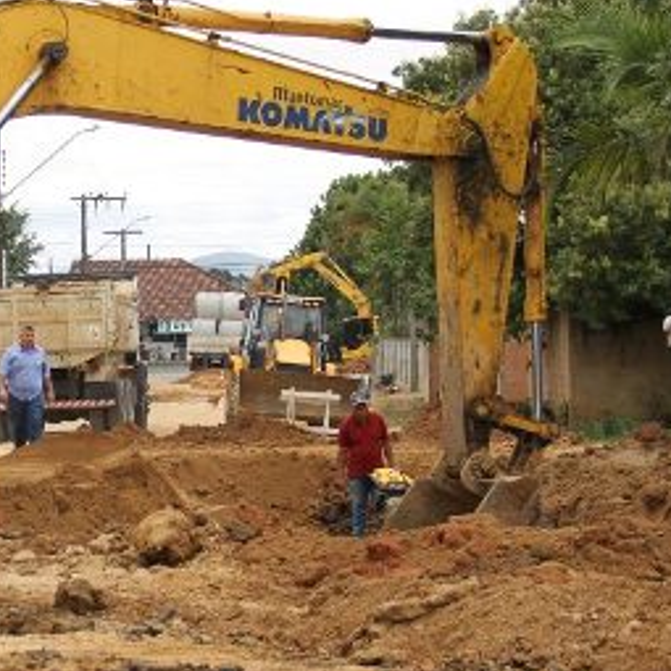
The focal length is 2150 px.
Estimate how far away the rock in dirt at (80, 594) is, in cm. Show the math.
Opposite edges: (53, 596), (105, 596)
Physical size ≈ 26.2 cm
Size in the image = 105 − 53 = 52 px
Distance = focal length × physical size / size in the image = 2150 × 26.2 / 52 = 1083.3 cm
